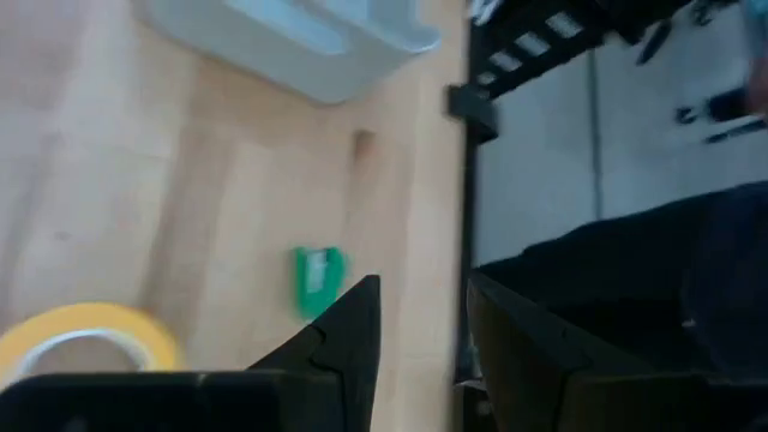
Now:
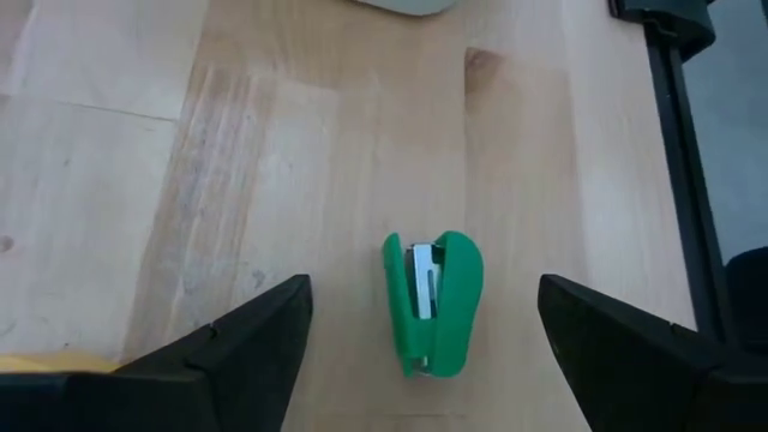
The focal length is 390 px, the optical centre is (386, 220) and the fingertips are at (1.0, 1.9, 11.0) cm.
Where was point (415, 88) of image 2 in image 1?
[321, 153]
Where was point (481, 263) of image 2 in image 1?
[344, 265]
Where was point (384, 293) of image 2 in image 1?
[293, 280]
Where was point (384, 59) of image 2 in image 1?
[304, 131]
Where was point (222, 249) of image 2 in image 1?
[199, 246]
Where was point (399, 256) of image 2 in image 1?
[302, 260]
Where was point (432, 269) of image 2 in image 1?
[319, 268]
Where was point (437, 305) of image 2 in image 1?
[319, 288]
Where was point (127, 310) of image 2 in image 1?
[142, 278]
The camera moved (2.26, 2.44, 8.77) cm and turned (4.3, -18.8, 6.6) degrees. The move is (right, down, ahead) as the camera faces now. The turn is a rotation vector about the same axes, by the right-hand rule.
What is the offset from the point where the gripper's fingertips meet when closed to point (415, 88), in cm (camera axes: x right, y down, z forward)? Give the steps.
Match in image 1: (321, 153)
Lens distortion: small
With the camera's turn undone = (321, 153) rotated by (-4.3, 18.8, -6.6) degrees = (444, 184)
Parallax in y = 184 − 88 = 96 px
Pixels from centre = 184 − 220 = -36 px
Depth = (focal length × move down − pixels from centre × move ahead) / parallax = (390 × 2.44 − (-36) × 8.77) / 96 = (951.6 − (-315.72)) / 96 = 1267.32 / 96 = 13.2 cm
Right of the camera = (x − centre x) × depth / focal length = (415 − 386) × 13.2 / 390 = 1.0 cm
Down from the camera = (y − centre y) × depth / focal length = (88 − 220) × 13.2 / 390 = -4.5 cm
From the fingertips = (right, down, depth) − fingertips = (1.0, -4.5, 13.2) − (1.0, 1.9, 11.0) = (0.0, -6.4, 2.2) cm
Between the fingers? no
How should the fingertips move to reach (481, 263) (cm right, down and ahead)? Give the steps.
Match in image 1: (344, 265)
Lens distortion: small
With the camera's turn undone = (344, 265) rotated by (-4.3, 18.8, -6.6) degrees = (481, 294)
Parallax in y = 294 − 263 = 31 px
Pixels from centre = 294 − 220 = 74 px
Depth = (focal length × move down − pixels from centre × move ahead) / parallax = (390 × 2.44 − 74 × 8.77) / 31 = (951.6 − 648.98) / 31 = 302.62 / 31 = 9.8 cm
Right of the camera = (x − centre x) × depth / focal length = (481 − 386) × 9.8 / 390 = 2.4 cm
Down from the camera = (y − centre y) × depth / focal length = (263 − 220) × 9.8 / 390 = 1.1 cm
From the fingertips = (right, down, depth) − fingertips = (2.4, 1.1, 9.8) − (1.0, 1.9, 11.0) = (1.4, -0.8, -1.2) cm
Between the fingers? maybe
